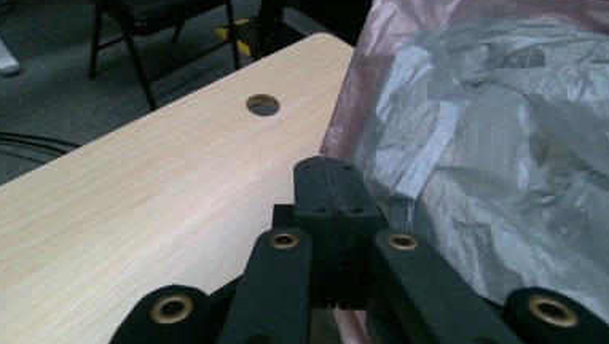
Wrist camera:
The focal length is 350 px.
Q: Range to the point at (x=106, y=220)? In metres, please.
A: 0.356 metres
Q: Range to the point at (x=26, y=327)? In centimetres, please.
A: 28.4 centimetres
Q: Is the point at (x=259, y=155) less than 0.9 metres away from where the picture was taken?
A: yes
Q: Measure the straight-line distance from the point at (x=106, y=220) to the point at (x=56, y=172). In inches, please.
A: 3.7 inches
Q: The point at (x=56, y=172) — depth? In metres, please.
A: 0.382 metres
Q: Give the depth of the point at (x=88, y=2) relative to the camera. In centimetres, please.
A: 171.9 centimetres
